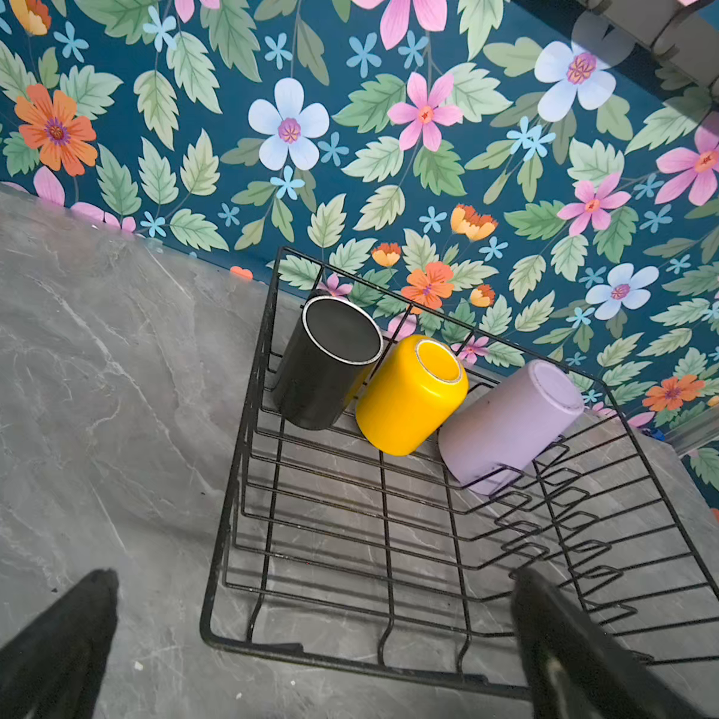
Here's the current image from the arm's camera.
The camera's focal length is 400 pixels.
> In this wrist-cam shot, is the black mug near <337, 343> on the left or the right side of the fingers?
right
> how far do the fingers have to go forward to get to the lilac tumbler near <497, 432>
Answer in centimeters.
about 25.7 centimeters
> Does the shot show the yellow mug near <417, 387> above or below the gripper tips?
above
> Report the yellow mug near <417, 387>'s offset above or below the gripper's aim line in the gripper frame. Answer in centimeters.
down by 9.2 centimeters
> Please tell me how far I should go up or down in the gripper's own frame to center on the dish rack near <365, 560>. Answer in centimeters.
down by 22.5 centimeters
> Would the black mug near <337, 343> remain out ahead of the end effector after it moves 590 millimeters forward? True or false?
false
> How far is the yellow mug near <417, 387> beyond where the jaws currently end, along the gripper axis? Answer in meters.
about 0.250 meters
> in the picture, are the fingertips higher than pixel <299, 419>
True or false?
false
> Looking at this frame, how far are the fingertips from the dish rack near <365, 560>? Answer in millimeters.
about 298 millimeters
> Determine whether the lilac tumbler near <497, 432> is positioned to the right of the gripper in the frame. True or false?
true
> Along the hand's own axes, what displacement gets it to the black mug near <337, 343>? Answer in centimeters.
right by 2.1 centimeters, then down by 5.2 centimeters, then forward by 25.5 centimeters
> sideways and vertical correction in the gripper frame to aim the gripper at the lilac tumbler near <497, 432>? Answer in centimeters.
right by 18.0 centimeters, then down by 14.3 centimeters
